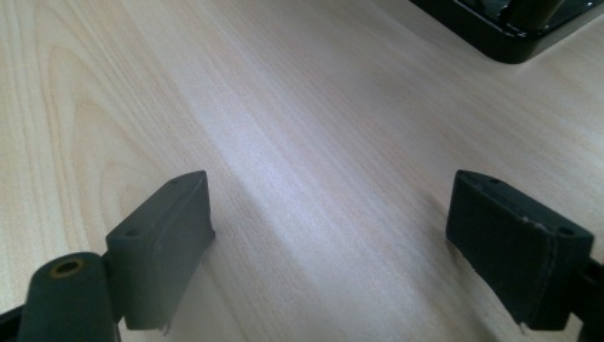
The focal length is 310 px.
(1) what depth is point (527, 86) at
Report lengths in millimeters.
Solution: 133 mm
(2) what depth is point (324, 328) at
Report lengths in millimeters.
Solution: 89 mm
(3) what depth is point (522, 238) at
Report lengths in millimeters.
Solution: 63 mm
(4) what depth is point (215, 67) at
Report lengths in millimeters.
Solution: 141 mm
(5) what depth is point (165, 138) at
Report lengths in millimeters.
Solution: 122 mm
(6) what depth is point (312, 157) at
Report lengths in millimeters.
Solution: 117 mm
